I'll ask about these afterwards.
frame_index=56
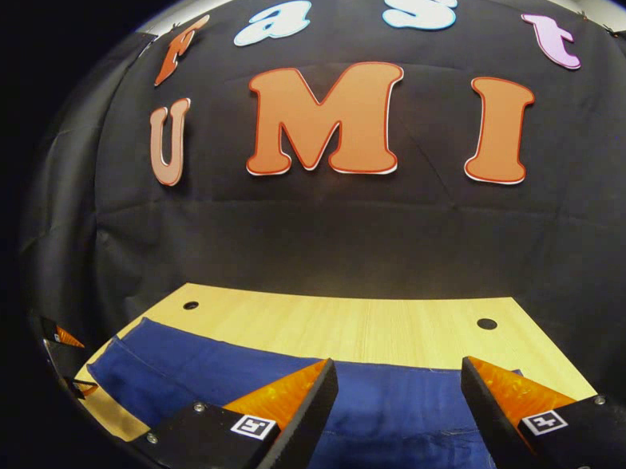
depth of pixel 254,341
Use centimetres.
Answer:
49.9 cm.
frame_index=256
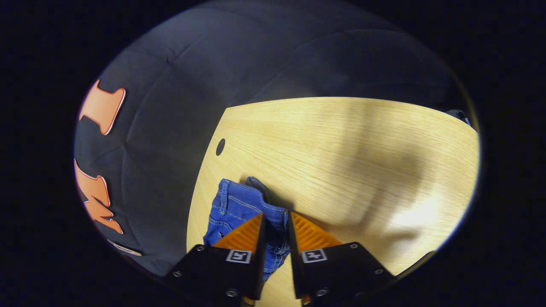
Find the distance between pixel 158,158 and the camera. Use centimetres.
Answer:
32.5 cm.
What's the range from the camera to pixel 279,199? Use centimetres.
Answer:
15.2 cm.
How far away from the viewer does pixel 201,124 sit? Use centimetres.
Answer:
40.4 cm.
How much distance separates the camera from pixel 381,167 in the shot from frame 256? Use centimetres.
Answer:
8.4 cm.
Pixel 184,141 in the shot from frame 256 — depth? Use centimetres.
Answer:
38.1 cm.
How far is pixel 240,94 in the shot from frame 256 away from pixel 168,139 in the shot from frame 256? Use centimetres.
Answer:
30.7 cm.
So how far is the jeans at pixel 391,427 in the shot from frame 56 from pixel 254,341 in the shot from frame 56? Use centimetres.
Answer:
34.2 cm.
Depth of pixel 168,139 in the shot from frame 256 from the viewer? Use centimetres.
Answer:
33.5 cm.
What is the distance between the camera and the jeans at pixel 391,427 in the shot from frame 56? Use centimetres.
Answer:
24.2 cm.
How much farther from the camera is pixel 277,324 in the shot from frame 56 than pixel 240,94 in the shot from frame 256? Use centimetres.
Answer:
12.3 cm.
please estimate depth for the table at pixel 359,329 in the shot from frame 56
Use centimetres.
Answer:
52.2 cm.
